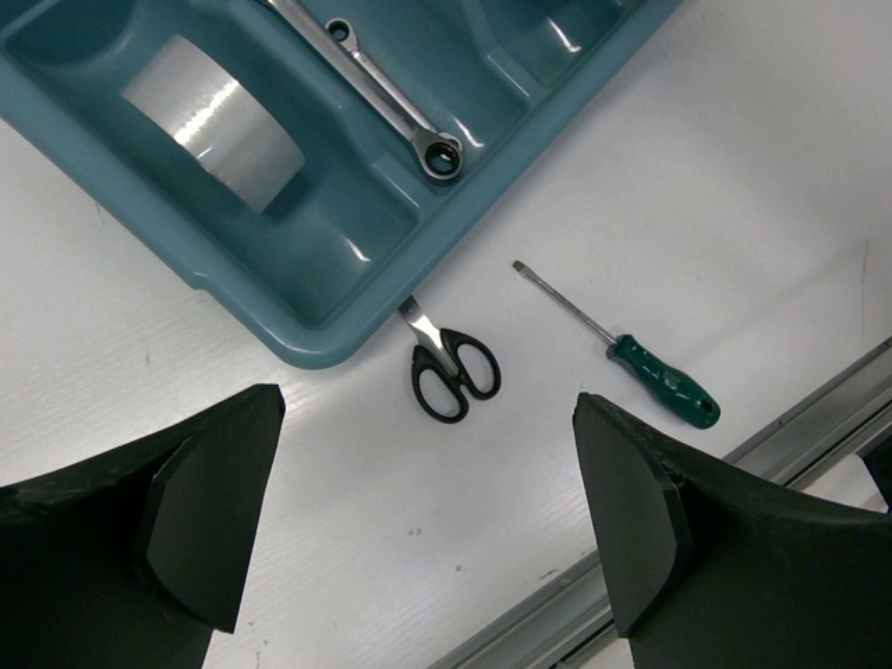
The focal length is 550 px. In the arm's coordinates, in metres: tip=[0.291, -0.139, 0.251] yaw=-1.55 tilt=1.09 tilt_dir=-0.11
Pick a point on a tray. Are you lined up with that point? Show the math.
Tray: pixel (314, 271)
Where the gripper would land if lowered straight down: (357, 427)
Error right in the picture ~ -0.035 m
Error up in the picture ~ 0.107 m
Picture right, in the arm's axes = (cos(yaw), sin(yaw)) = (cos(-1.55), sin(-1.55)) = (0.021, -1.000)
Picture up, in the arm's axes = (-sin(yaw), cos(yaw)) = (1.000, 0.021)
Move = error right * picture right + error up * picture up = -0.035 * (0.021, -1.000) + 0.107 * (1.000, 0.021) = (0.106, 0.037) m
Target = tip + move = (0.291, -0.139) + (0.106, 0.037) = (0.397, -0.102) m
Length of the move = sqrt(0.106**2 + 0.037**2) = 0.112 m
Lined up (within 0.02 m)? 0.112 >= 0.02, so no
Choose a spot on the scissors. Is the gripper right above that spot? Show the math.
Scissors: pixel (438, 347)
Where the gripper would land if lowered straight down: (357, 427)
Error right in the picture ~ 0.054 m
Error up in the picture ~ 0.057 m
Picture right, in the arm's axes = (cos(yaw), sin(yaw)) = (cos(-1.55), sin(-1.55)) = (0.021, -1.000)
Picture up, in the arm's axes = (-sin(yaw), cos(yaw)) = (1.000, 0.021)
Move = error right * picture right + error up * picture up = 0.054 * (0.021, -1.000) + 0.057 * (1.000, 0.021) = (0.058, -0.053) m
Target = tip + move = (0.291, -0.139) + (0.058, -0.053) = (0.349, -0.192) m
Length of the move = sqrt(0.058**2 + (-0.053)**2) = 0.079 m
Lined up (within 0.02 m)? 0.079 >= 0.02, so no
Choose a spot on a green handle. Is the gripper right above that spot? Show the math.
Green handle: pixel (679, 393)
Where the gripper would land if lowered straight down: (357, 427)
Error right in the picture ~ 0.238 m
Error up in the picture ~ 0.027 m
Picture right, in the arm's axes = (cos(yaw), sin(yaw)) = (cos(-1.55), sin(-1.55)) = (0.021, -1.000)
Picture up, in the arm's axes = (-sin(yaw), cos(yaw)) = (1.000, 0.021)
Move = error right * picture right + error up * picture up = 0.238 * (0.021, -1.000) + 0.027 * (1.000, 0.021) = (0.032, -0.237) m
Target = tip + move = (0.291, -0.139) + (0.032, -0.237) = (0.323, -0.376) m
Length of the move = sqrt(0.032**2 + (-0.237)**2) = 0.239 m
Lined up (within 0.02 m)? 0.239 >= 0.02, so no
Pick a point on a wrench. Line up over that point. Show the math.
Wrench: pixel (438, 152)
Where the gripper would land if lowered straight down: (357, 427)
Error right in the picture ~ 0.049 m
Error up in the picture ~ 0.201 m
Picture right, in the arm's axes = (cos(yaw), sin(yaw)) = (cos(-1.55), sin(-1.55)) = (0.021, -1.000)
Picture up, in the arm's axes = (-sin(yaw), cos(yaw)) = (1.000, 0.021)
Move = error right * picture right + error up * picture up = 0.049 * (0.021, -1.000) + 0.201 * (1.000, 0.021) = (0.202, -0.045) m
Target = tip + move = (0.291, -0.139) + (0.202, -0.045) = (0.493, -0.184) m
Length of the move = sqrt(0.202**2 + (-0.045)**2) = 0.207 m
Lined up already (within 0.02 m)? 0.207 >= 0.02, so no
